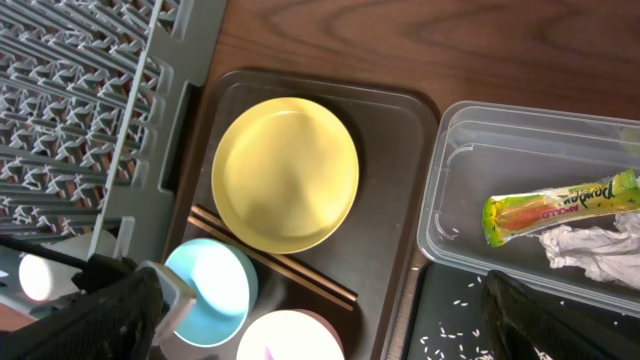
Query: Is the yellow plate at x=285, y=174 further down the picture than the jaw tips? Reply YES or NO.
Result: NO.
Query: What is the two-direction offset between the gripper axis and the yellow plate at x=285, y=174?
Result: 4.1 cm left, 9.1 cm down.
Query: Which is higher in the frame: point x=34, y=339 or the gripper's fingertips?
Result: The gripper's fingertips.
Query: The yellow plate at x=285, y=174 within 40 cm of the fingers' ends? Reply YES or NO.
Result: YES.
